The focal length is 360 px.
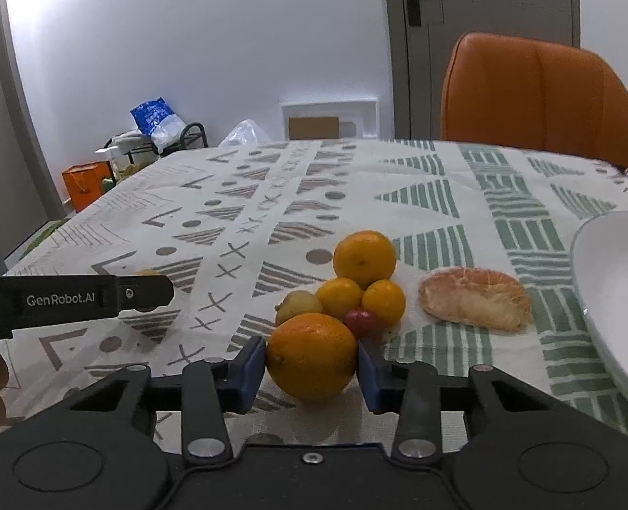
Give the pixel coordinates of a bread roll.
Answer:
(474, 299)

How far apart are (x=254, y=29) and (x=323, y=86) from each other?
44.1cm

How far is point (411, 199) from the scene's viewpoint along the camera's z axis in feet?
1.001

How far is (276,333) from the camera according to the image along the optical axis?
0.133 m

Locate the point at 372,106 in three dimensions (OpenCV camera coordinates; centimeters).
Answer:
(26.1, -67.0, 151.0)

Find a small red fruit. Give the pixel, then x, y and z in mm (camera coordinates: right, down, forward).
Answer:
(361, 321), at (24, 33, 179)

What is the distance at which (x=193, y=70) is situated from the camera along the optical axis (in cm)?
161.8

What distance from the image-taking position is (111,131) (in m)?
1.938

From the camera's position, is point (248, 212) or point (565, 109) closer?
point (248, 212)

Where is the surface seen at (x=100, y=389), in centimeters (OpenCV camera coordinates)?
(-5.3, 3.3, 7.3)

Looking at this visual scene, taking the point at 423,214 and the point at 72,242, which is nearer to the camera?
the point at 423,214

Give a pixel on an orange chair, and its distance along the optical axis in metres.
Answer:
(543, 95), 0.559 metres

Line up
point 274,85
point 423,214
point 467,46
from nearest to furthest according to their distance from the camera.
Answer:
1. point 423,214
2. point 467,46
3. point 274,85

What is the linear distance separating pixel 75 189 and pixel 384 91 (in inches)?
84.38

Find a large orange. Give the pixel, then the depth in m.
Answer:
(311,355), 0.123 m

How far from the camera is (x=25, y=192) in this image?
2022 mm

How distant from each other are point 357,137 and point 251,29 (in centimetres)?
73.3

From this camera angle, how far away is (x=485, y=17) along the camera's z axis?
1141mm

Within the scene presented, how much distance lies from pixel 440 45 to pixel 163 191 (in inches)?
55.18

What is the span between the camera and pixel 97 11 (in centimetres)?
147.0

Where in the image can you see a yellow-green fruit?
[299,305]

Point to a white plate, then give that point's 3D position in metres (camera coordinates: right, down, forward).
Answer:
[601,273], at (0.185, 0.011, 0.177)

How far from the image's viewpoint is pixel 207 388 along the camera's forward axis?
79mm
